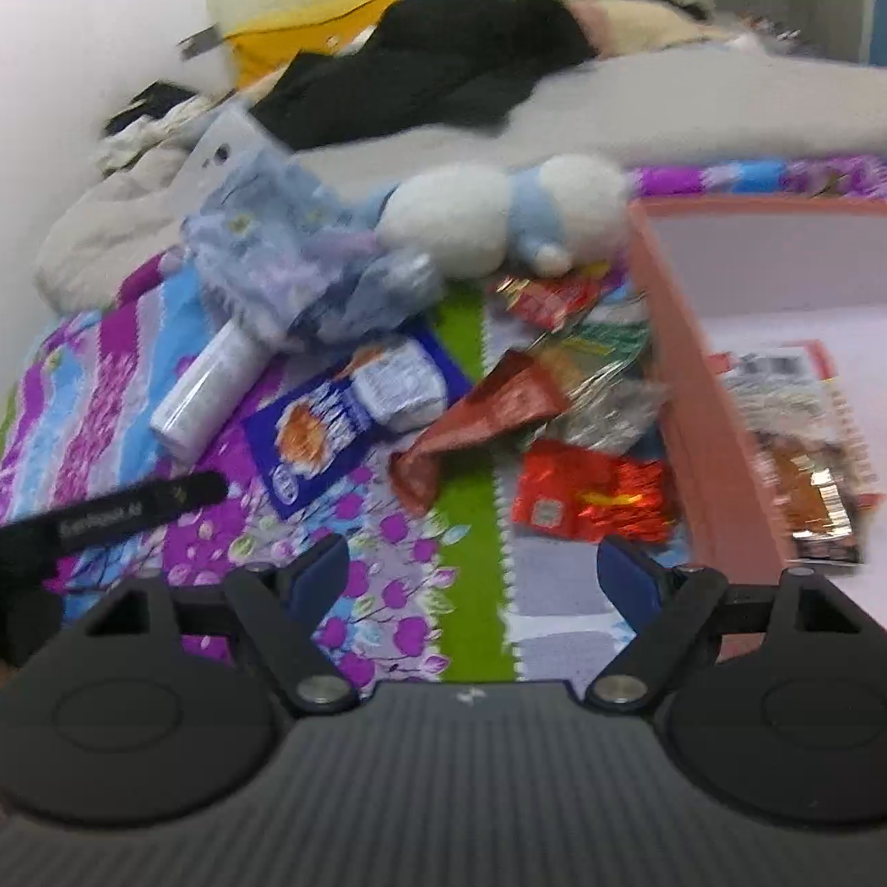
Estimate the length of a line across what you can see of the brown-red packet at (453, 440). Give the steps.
Actual size ≈ 13.4 cm
Opposite edges: (392, 485), (551, 370)
Apparent size = √((551 − 392)² + (485 − 370)²) = 196 px
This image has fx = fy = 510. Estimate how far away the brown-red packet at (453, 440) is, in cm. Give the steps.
Distance from the camera = focal length × actual size ÷ apparent size = 510 × 13.4 ÷ 196 = 34.9 cm
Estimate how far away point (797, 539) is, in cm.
25.2
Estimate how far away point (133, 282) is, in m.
0.540
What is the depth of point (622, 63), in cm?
71.0
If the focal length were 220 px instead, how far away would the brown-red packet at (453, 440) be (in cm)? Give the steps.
Distance from the camera = focal length × actual size ÷ apparent size = 220 × 13.4 ÷ 196 = 15.0 cm
